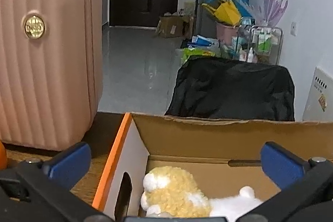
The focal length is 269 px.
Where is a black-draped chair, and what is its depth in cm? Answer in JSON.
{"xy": [232, 89], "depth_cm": 110.0}
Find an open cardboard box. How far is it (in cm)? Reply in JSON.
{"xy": [206, 132], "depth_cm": 32.6}
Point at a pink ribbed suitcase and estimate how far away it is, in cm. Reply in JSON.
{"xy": [6, 57], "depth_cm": 26.4}
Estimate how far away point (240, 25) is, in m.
2.133
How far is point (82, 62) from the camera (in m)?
0.303
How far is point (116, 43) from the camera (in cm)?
365.1
